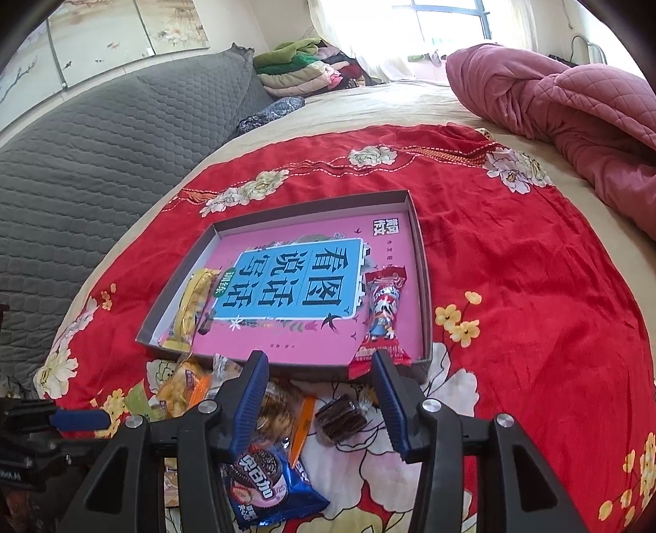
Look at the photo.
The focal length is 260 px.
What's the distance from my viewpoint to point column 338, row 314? 0.228 m.
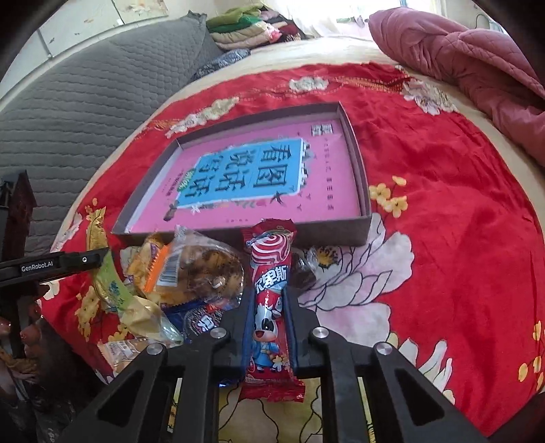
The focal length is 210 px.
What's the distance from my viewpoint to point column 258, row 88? 0.426 m.
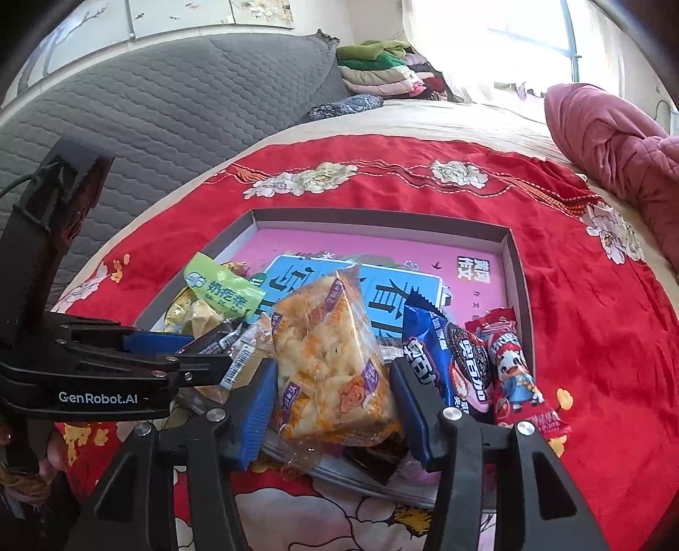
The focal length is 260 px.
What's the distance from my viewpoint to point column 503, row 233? 0.202 m.
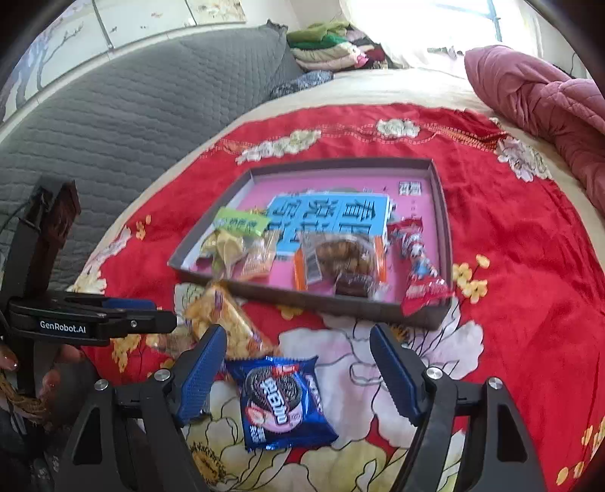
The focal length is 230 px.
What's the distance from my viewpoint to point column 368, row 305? 0.160 m.
